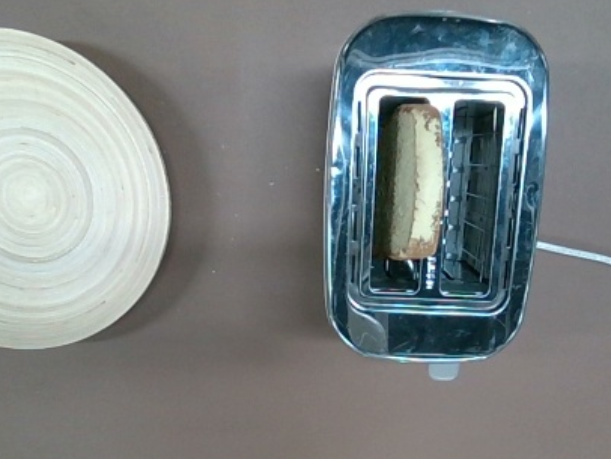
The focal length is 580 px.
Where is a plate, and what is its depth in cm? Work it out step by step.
Position in the image: (23, 209)
Edge pixels: (20, 32), (20, 348)
Span in pixels = 348 - 32 = 316 px
True span: about 30.1 cm
Depth = focal length * true span / span in pixels = 580 * 30.1 / 316 = 55.2 cm
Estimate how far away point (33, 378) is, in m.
0.630
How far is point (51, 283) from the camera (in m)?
0.587
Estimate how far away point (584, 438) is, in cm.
64.9
